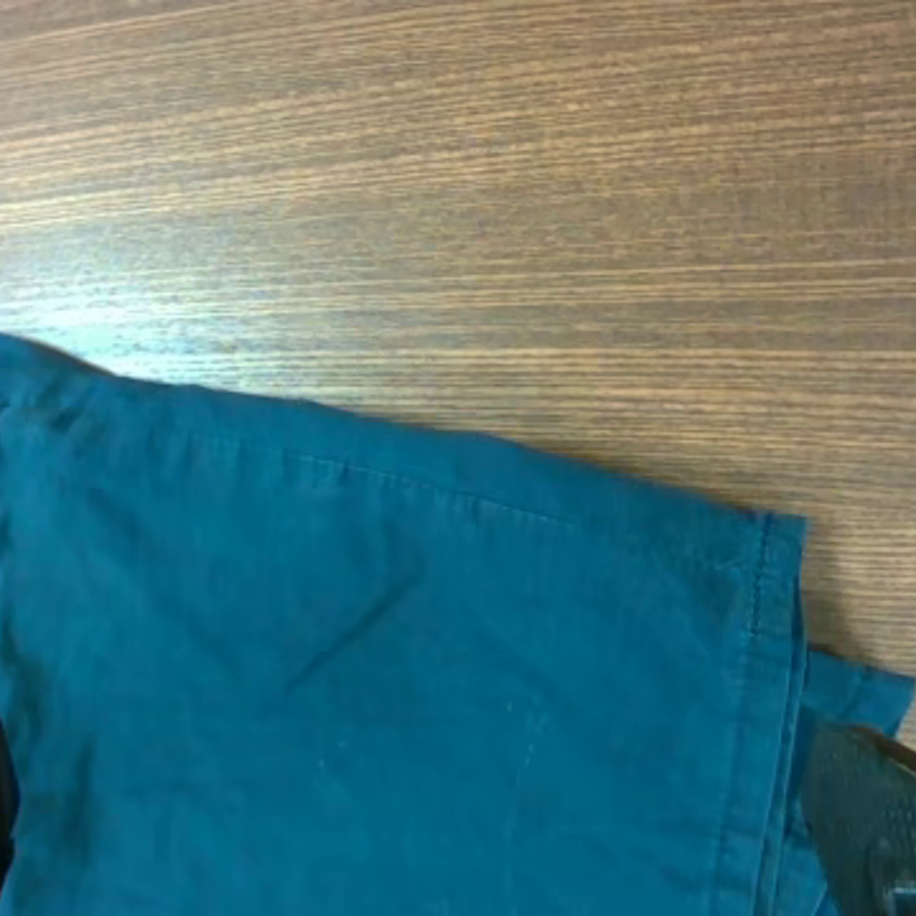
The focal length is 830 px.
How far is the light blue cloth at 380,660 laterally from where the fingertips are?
Left: 0.6 in.
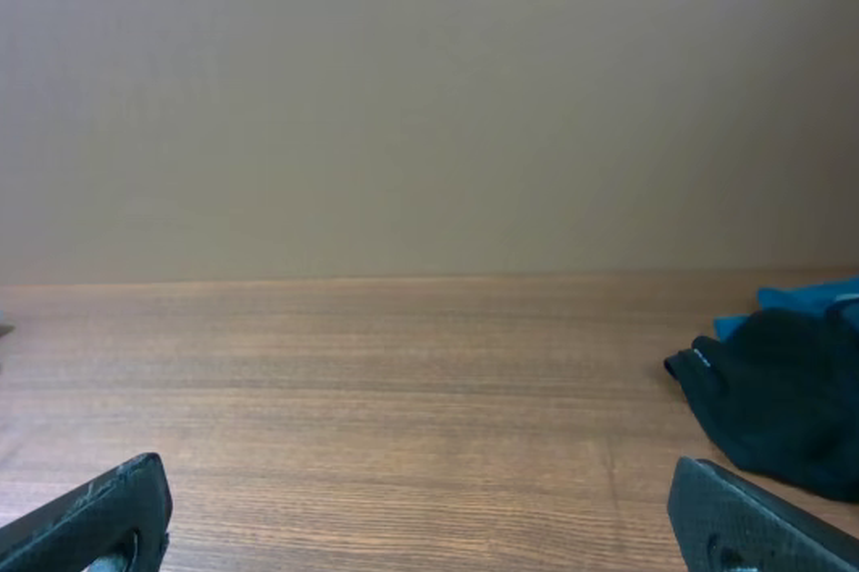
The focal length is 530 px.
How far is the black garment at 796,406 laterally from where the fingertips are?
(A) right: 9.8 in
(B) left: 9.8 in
A
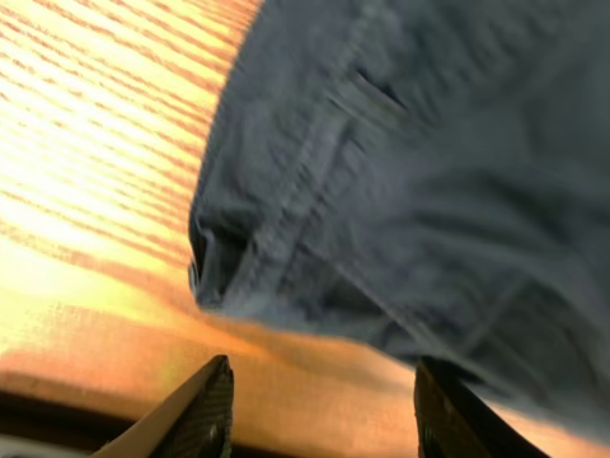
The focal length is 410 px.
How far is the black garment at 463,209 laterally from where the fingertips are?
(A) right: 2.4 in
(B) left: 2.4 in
A
